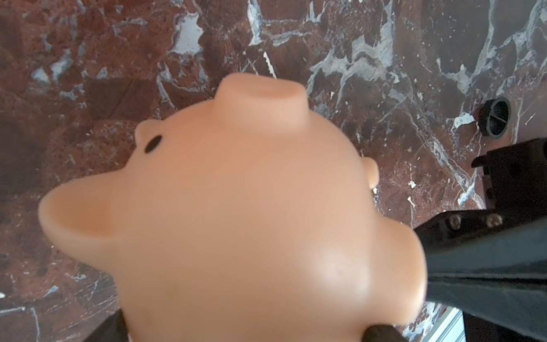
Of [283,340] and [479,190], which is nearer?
[283,340]

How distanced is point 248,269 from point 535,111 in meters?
0.375

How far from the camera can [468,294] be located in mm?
109

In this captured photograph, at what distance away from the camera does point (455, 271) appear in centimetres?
11.1

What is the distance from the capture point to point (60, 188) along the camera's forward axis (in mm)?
84

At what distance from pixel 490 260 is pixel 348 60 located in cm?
13.4

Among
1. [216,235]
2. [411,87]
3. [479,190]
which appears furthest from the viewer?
[479,190]

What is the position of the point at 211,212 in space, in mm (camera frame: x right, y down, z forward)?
(-16, 10, 70)

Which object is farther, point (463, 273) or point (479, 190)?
point (479, 190)

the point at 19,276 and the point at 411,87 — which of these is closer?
the point at 19,276

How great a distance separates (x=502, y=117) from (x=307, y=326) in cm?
30.0

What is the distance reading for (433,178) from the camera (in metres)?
0.260

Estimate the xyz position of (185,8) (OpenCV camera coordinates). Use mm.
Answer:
(-46, -79, 140)

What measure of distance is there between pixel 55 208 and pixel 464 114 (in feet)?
0.995

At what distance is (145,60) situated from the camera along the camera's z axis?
0.135 m

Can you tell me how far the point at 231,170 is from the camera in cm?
7.3

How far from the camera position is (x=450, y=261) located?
0.111 m

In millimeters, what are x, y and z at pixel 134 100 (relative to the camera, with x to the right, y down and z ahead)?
(-72, -34, 136)

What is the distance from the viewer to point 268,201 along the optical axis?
0.073m

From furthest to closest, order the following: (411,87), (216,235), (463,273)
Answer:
(411,87)
(463,273)
(216,235)

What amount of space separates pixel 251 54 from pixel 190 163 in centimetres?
10.8

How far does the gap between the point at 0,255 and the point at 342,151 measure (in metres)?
0.160

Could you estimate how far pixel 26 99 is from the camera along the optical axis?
0.374 feet
